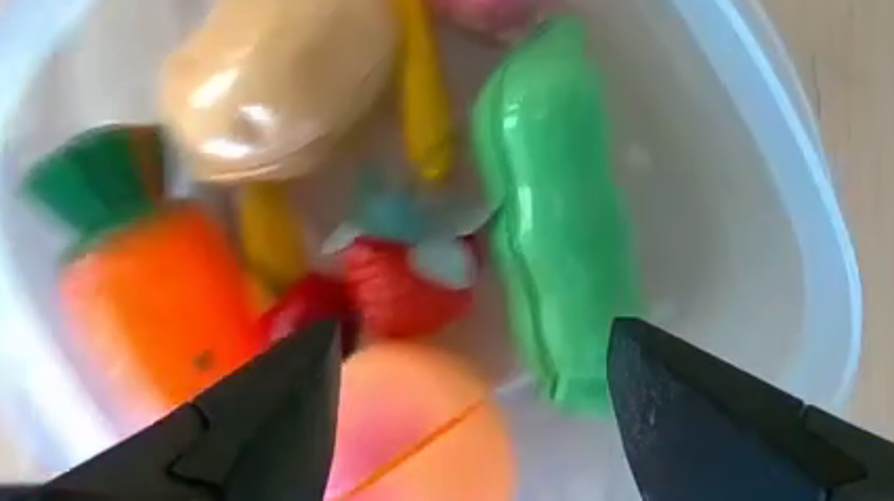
Physically, the green pod at x=540, y=124 is about 0.08 m in length.
In this image, the depth of the green pod at x=540, y=124 is roughly 0.14 m.
Edge to edge, the green pod at x=540, y=124 spans 0.03 m.
